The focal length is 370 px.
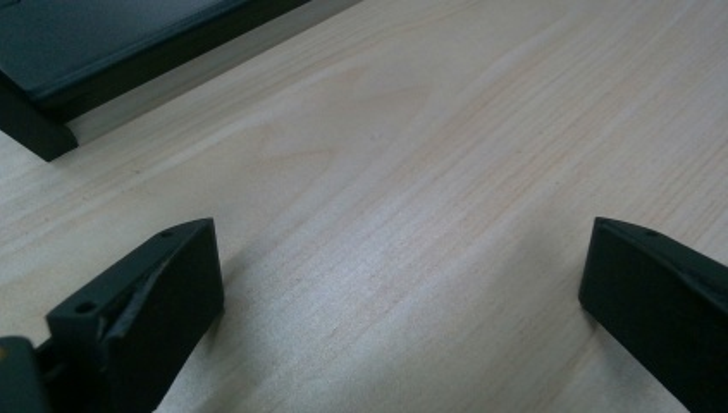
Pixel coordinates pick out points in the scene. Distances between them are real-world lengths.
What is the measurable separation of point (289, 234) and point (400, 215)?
3.7 cm

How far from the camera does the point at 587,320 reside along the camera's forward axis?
0.358 ft

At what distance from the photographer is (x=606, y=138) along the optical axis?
0.14 metres

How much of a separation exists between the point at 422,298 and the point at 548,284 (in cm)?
3.9

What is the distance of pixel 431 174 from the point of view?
0.13 meters

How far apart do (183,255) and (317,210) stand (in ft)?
0.19

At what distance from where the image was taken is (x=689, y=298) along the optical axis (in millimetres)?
63

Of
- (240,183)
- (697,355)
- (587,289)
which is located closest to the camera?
(697,355)

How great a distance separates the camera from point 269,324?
0.11m

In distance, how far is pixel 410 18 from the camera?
176 mm

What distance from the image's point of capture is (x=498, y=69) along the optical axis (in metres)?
0.16

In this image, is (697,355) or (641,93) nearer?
(697,355)

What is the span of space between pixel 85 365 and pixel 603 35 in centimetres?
21.7

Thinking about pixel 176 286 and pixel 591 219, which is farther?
pixel 591 219

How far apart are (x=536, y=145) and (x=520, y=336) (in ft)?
0.23

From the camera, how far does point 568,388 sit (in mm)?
101

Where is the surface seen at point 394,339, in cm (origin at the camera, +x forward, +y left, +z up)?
(10.7, -0.9, -3.8)

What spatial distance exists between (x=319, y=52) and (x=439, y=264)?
0.353ft

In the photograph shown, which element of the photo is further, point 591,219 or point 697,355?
point 591,219

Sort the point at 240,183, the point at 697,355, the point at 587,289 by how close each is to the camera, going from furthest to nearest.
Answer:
the point at 240,183 → the point at 587,289 → the point at 697,355

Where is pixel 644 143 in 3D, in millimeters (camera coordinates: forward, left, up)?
(140, -106, 24)

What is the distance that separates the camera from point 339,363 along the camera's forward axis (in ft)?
0.34

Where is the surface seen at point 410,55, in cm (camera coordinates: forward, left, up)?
(16.4, -2.0, 6.6)
